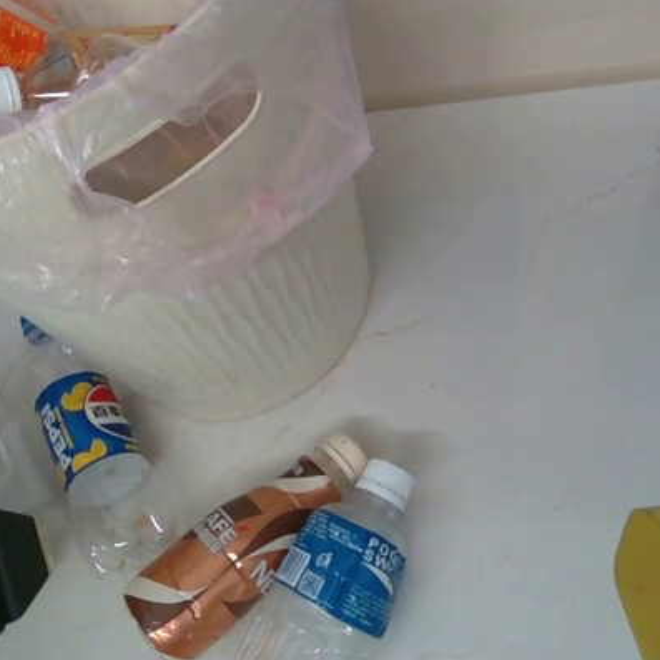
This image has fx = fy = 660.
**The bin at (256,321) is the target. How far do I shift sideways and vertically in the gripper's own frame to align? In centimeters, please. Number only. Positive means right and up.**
-1.9, -10.1

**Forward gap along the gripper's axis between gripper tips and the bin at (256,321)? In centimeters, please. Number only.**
25.1

